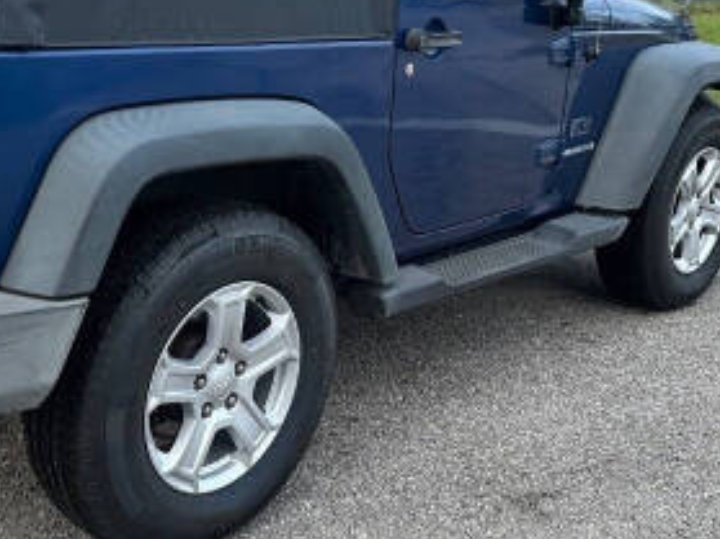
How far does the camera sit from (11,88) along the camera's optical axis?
2448 millimetres

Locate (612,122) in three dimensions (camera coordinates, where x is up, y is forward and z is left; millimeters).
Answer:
(558, 4630, -950)

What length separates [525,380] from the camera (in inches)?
169

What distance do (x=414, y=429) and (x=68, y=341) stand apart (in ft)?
4.98

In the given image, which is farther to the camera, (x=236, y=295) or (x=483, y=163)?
(x=483, y=163)

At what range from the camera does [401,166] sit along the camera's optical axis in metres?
3.53

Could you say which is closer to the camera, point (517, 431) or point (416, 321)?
point (517, 431)

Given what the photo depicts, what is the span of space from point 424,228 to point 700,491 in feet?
3.55

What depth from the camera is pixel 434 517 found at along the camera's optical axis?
3.35 metres

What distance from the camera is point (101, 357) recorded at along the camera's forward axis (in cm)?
271

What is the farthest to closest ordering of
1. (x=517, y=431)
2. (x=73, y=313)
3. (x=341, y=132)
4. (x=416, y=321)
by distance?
(x=416, y=321), (x=517, y=431), (x=341, y=132), (x=73, y=313)

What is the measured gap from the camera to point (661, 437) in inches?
155

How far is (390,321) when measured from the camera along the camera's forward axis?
15.6 feet

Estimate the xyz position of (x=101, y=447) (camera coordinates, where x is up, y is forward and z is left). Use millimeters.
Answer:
(-401, 2770, 585)

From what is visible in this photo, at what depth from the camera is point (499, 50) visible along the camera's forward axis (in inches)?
151

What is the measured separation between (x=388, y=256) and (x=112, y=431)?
97 centimetres

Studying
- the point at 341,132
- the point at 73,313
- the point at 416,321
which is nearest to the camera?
the point at 73,313

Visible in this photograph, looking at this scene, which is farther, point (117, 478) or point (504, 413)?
point (504, 413)

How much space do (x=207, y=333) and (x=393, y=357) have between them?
4.98 feet

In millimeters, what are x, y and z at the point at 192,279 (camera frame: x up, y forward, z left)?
(-23, 2819, 390)

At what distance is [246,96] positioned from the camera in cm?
296

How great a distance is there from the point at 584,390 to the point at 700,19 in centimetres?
1087

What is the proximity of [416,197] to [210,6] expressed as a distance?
104 centimetres
